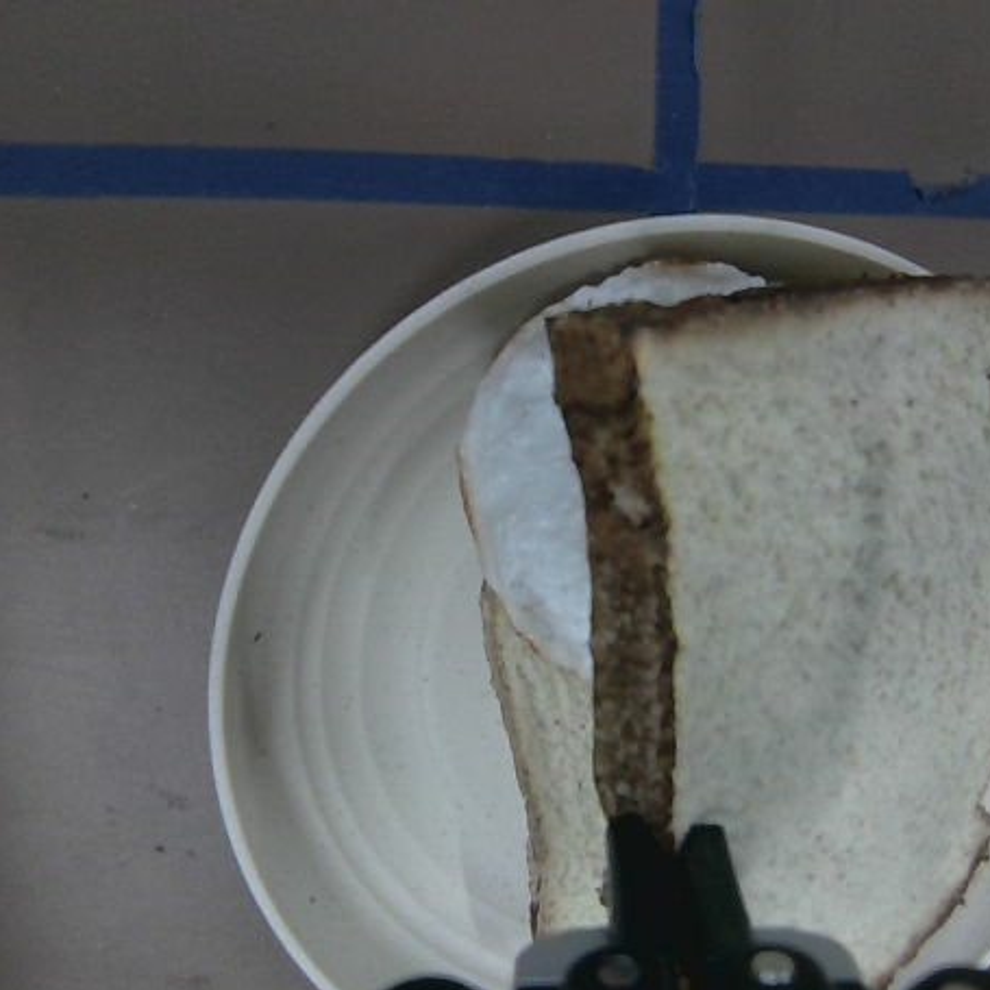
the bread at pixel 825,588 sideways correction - Right by 2.4 centimeters
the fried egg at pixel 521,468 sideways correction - Left by 2.5 centimeters
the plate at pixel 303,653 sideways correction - Left by 7.2 centimeters
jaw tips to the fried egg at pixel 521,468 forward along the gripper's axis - 4.3 centimeters
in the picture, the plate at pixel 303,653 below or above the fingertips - Above
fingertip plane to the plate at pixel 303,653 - 5.5 centimeters
